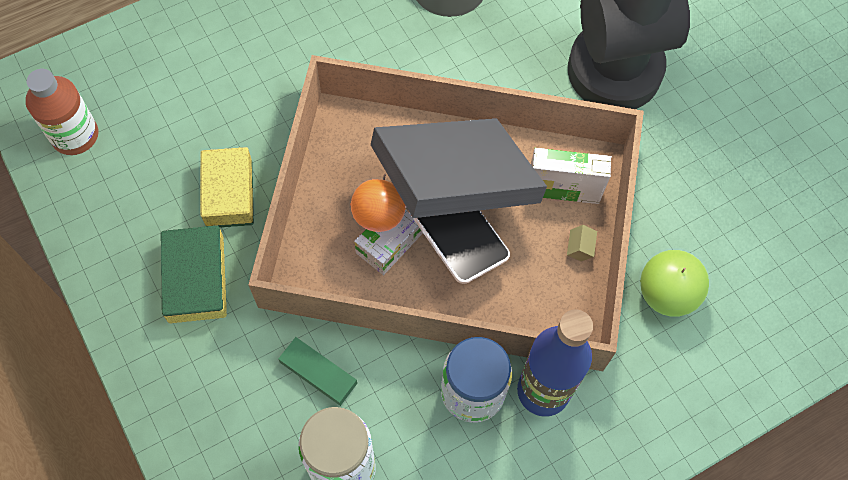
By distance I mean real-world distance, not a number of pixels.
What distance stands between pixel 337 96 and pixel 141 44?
0.267 metres

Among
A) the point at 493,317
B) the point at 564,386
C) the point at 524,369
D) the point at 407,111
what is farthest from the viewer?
the point at 407,111

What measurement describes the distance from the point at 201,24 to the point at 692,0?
650 millimetres

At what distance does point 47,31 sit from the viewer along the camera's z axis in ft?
5.118

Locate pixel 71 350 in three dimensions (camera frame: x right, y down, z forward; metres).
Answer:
(-0.617, 0.193, 1.726)

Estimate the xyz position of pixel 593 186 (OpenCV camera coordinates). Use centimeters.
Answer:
(19.8, -6.2, 114.9)

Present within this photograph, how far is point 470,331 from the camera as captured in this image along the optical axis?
1.069m

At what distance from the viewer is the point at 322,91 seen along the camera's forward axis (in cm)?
124.2

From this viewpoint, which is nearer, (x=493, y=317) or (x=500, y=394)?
(x=500, y=394)

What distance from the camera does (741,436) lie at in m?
1.085

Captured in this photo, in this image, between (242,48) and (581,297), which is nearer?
(581,297)

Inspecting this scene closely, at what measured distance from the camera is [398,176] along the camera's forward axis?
3.485ft

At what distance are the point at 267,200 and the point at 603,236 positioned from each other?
0.405 meters

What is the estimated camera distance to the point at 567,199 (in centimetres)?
118.8

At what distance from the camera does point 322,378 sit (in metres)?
1.087

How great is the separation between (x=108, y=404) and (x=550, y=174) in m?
1.073

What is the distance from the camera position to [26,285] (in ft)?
5.305
